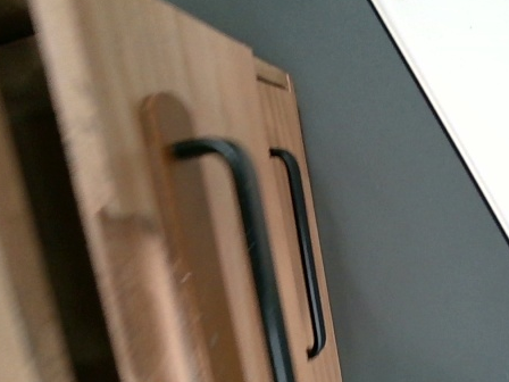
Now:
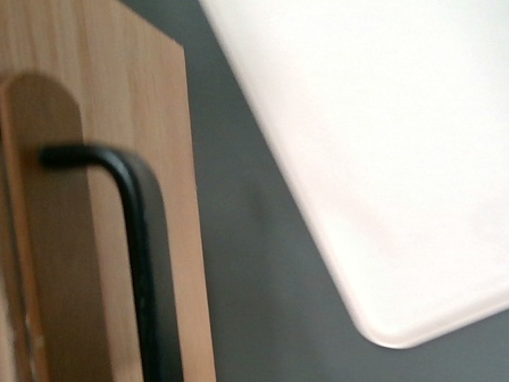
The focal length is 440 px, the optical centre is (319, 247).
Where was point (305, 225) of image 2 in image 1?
[464, 175]
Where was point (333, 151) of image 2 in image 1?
[491, 100]
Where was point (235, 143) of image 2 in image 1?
[390, 103]
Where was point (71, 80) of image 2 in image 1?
moved
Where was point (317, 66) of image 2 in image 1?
[471, 16]
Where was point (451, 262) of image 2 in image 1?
out of view
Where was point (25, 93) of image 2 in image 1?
moved
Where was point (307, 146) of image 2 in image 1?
[464, 97]
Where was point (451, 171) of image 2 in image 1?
out of view
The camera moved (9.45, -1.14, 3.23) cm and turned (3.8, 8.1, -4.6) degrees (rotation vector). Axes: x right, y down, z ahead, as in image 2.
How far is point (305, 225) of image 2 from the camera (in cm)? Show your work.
Match in image 1: (464, 175)
Lens distortion: small
Corrected for the turn = (464, 175) rotated by (-3.8, -8.1, 4.6) degrees = (401, 216)
Parallax in x = 401 - 305 = 96 px
Pixels from centre = 401 - 319 = 82 px
Depth = (focal length · move right - pixels from centre · move ahead) / parallax = (440 · 9.45 - 82 · 3.23) / 96 = (4158 - 264.86) / 96 = 3893.14 / 96 = 40.6 cm
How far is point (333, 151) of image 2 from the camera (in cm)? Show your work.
Match in image 1: (491, 100)
Lens distortion: small
Corrected for the turn = (491, 100) rotated by (-3.8, -8.1, 4.6) degrees = (429, 148)
Parallax in x = 429 - 333 = 96 px
Pixels from centre = 429 - 319 = 110 px
Depth = (focal length · move right - pixels from centre · move ahead) / parallax = (440 · 9.45 - 110 · 3.23) / 96 = (4158 - 355.3) / 96 = 3802.7 / 96 = 39.6 cm
